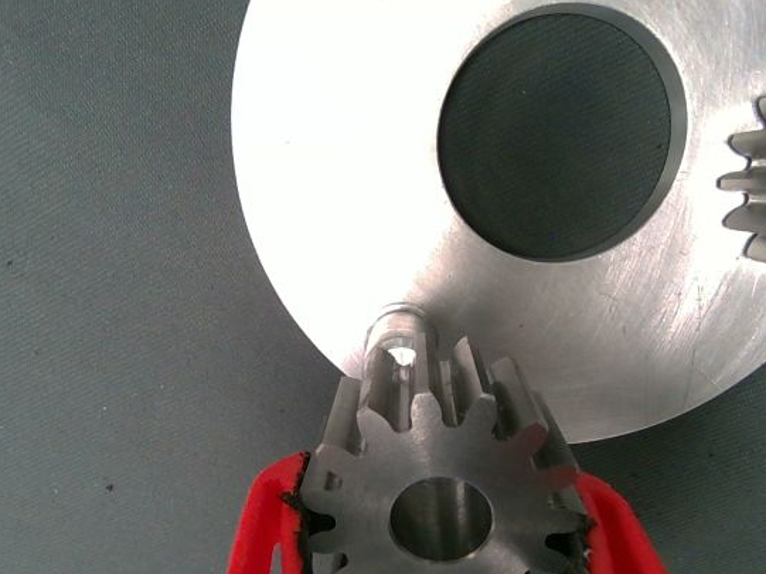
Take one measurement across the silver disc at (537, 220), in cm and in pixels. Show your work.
Actual span ≈ 10.0 cm
Edges: (247, 220), (721, 220)
Span in pixels = 721 − 247 = 474 px
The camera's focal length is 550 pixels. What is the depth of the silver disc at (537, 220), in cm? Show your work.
Distance from the camera = focal length × actual span ÷ span in pixels = 550 × 10.0 ÷ 474 = 11.6 cm
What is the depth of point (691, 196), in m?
0.113
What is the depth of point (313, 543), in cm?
8.3
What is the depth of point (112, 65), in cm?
11.8
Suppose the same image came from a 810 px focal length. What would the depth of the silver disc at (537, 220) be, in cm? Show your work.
Distance from the camera = focal length × actual span ÷ span in pixels = 810 × 10.0 ÷ 474 = 17.1 cm
